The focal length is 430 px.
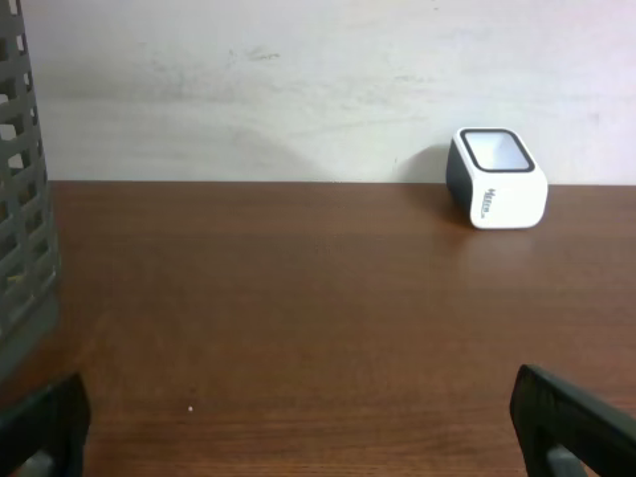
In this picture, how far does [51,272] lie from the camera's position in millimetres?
335

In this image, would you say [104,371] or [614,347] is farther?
[614,347]

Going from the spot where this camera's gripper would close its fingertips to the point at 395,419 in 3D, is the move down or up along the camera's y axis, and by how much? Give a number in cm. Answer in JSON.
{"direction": "down", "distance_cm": 8.7}

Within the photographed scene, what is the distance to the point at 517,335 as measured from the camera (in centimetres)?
36.4

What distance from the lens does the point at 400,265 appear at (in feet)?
1.470

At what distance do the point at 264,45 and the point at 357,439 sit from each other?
469 millimetres

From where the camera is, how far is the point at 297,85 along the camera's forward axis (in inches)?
22.35

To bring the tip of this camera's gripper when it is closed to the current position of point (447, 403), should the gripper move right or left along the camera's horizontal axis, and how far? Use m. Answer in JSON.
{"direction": "right", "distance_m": 0.094}

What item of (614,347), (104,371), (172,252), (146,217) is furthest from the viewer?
(146,217)

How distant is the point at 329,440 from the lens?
27.1 cm

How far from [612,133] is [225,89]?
543 millimetres

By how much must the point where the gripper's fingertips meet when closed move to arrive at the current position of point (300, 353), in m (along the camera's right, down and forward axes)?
(-0.010, 0.056, 0.241)

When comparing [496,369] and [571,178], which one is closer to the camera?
[496,369]

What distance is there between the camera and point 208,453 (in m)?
0.258

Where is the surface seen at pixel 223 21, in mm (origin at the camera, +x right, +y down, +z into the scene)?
(-118, -268, 526)

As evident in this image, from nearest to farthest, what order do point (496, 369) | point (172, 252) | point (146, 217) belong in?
point (496, 369) < point (172, 252) < point (146, 217)

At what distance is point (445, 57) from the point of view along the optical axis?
0.559m

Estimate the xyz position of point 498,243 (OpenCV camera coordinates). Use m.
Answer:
(0.207, 0.005, 0.499)

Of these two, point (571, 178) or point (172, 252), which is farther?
point (571, 178)

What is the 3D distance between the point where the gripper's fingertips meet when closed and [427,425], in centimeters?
22.2

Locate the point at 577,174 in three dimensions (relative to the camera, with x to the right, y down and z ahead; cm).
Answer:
(38.3, -9.5, 64.6)

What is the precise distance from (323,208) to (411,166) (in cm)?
16.1

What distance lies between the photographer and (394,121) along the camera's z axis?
1.955 feet

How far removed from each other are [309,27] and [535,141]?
0.354 metres

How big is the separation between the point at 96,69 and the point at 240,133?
0.659 feet

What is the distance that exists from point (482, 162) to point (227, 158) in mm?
341

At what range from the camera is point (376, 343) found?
0.349m
